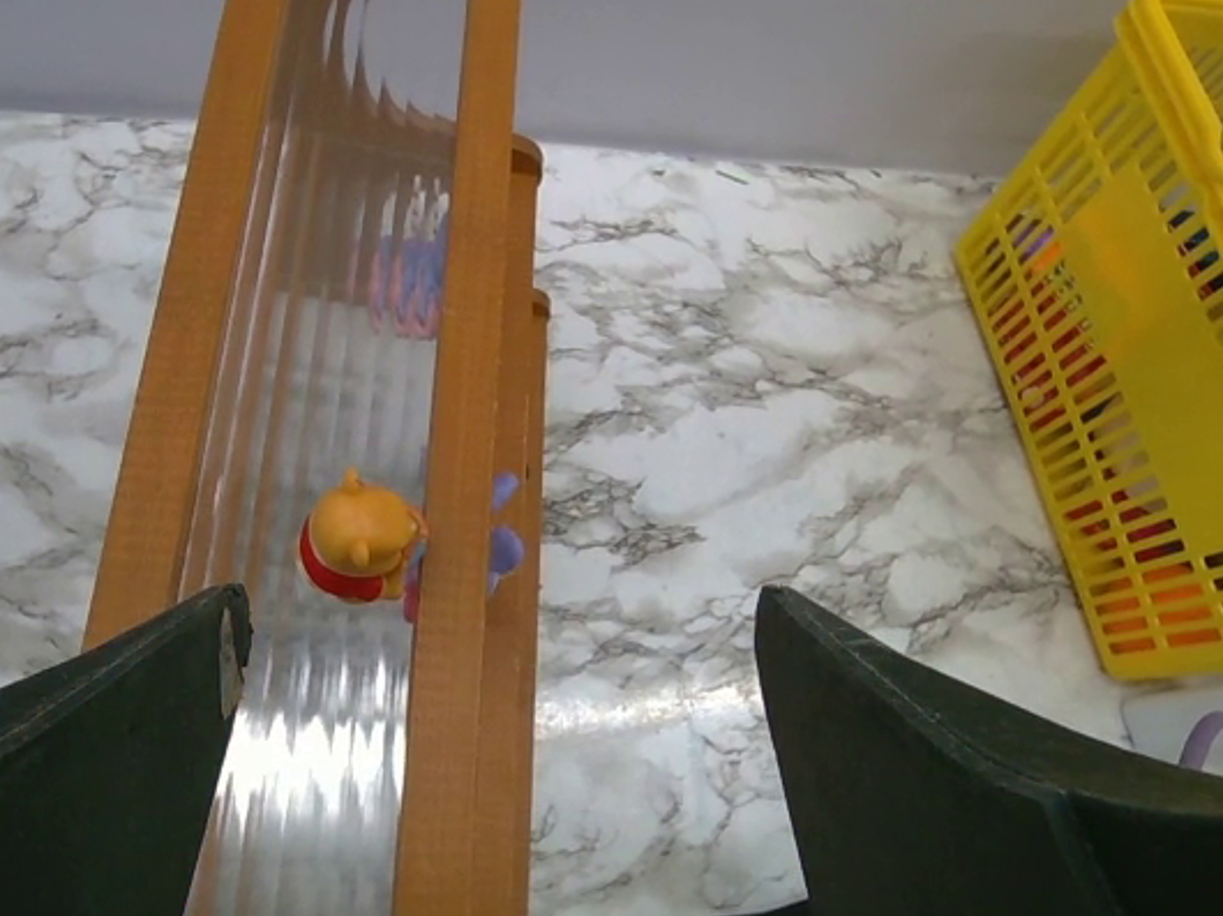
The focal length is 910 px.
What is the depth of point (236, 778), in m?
0.236
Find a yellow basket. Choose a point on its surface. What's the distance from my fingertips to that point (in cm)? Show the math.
Where the fingertips would meet: at (498, 607), depth ≈ 14.9 cm
Yellow basket: at (1113, 264), depth ≈ 60.8 cm
Forward = object depth - fingertip depth = 60.8 - 14.9 = 45.9 cm
Right of the fingertips ≈ 39.8 cm
Down from the fingertips ≈ -17.5 cm
Total distance = √(forward² + right² + down²) = √(45.9² + 39.8² + (-17.5)²) = 63.2 cm
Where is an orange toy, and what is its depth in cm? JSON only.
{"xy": [363, 529], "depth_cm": 21.5}
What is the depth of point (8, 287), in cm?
56.0
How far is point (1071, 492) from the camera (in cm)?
67.4
